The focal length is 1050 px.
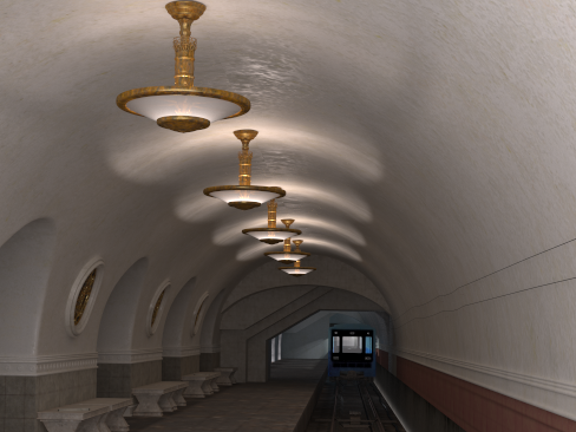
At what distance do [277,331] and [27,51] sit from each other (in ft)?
87.1

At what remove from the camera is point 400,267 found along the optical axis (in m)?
20.2

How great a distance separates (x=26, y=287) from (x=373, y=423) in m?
18.2

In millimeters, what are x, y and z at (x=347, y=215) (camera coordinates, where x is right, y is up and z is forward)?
(1087, 4, 19157)

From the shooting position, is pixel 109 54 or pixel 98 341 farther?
pixel 98 341

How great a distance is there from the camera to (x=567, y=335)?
24.7 feet

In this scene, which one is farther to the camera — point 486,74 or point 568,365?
point 568,365

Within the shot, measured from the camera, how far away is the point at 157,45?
895 centimetres

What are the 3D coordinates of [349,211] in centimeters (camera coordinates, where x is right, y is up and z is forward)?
(109, 7, 1847)

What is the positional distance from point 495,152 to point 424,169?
292 cm

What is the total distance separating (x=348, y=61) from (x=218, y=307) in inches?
903

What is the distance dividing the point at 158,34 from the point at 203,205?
9254 mm

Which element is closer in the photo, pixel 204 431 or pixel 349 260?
pixel 204 431

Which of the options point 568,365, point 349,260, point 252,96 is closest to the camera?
point 568,365

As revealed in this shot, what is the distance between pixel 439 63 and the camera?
7110 mm

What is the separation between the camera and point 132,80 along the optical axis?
982 cm

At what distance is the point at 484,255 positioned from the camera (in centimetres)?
1044

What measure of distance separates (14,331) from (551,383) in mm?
7657

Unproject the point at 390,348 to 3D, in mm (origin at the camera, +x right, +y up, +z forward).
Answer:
(3573, -4647, 36406)

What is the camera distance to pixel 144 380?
67.5 feet

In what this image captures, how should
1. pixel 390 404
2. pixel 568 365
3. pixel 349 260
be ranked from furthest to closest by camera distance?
pixel 390 404 > pixel 349 260 > pixel 568 365

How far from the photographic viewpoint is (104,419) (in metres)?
15.0

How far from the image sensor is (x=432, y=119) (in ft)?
28.2
